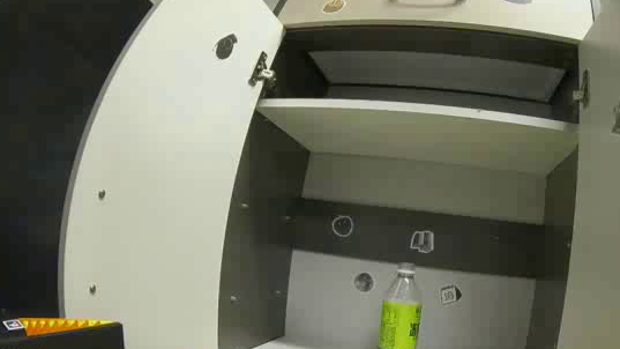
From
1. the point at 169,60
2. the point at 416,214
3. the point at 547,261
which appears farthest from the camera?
the point at 416,214

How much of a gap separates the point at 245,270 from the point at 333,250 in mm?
198

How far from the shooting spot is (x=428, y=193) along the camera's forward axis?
661 millimetres

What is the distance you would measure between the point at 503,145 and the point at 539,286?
28.6 centimetres

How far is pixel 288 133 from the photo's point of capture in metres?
0.683

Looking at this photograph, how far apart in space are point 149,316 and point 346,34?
52.5 cm

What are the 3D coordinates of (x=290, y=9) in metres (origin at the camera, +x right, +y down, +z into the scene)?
(-0.061, -0.319, 0.588)

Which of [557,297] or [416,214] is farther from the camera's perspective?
[416,214]

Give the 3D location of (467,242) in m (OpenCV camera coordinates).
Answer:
(0.280, 0.137, 0.607)

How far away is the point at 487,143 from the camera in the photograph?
0.520 metres

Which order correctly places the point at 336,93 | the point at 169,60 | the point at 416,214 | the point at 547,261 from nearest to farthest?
1. the point at 169,60
2. the point at 547,261
3. the point at 416,214
4. the point at 336,93

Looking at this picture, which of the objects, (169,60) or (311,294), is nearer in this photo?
(169,60)

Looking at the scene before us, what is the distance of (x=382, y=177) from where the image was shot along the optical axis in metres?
0.704

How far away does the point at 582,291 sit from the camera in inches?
11.06

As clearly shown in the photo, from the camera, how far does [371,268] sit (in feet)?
2.163

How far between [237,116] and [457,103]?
17.40 inches

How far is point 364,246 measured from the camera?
26.62 inches

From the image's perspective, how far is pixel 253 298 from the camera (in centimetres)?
58.8

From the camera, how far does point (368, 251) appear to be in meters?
0.670

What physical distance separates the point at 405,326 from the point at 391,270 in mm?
174

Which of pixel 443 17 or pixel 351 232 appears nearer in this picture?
pixel 443 17

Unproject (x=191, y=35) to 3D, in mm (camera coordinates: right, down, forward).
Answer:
(-157, -186, 399)

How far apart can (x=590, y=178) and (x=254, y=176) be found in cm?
47.8
